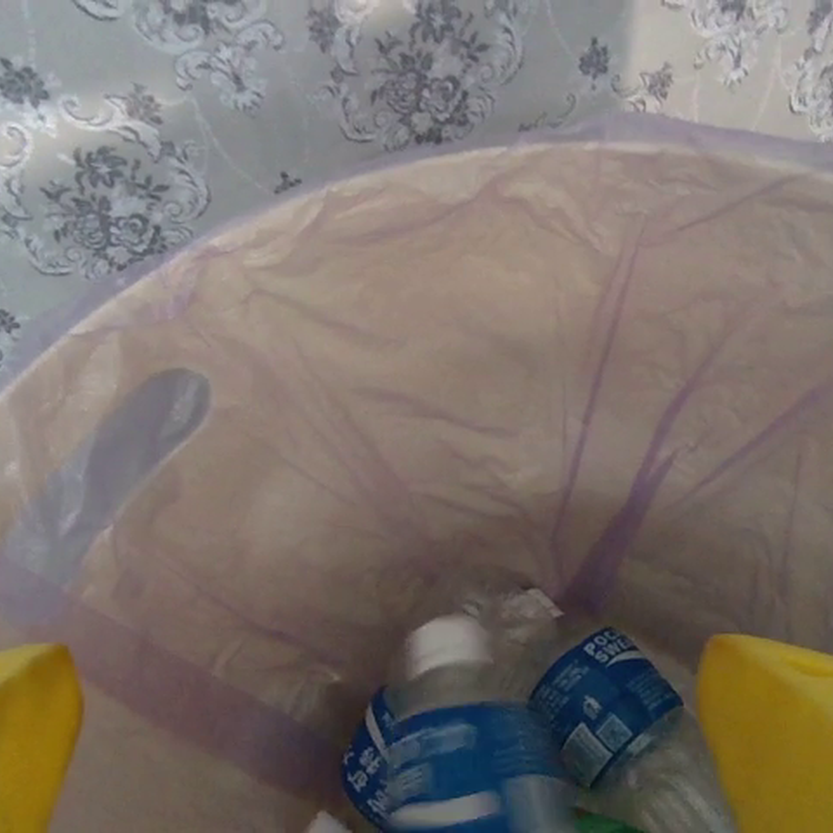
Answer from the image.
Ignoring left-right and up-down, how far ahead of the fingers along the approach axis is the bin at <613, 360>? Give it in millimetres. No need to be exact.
137 mm forward.
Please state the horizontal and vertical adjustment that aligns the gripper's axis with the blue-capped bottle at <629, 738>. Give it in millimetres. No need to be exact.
Go 108 mm right and 181 mm down.
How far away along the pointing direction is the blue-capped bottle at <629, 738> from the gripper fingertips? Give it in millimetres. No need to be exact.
That'd be 137 mm.
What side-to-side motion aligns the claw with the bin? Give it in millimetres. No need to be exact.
My estimate is 74 mm right.
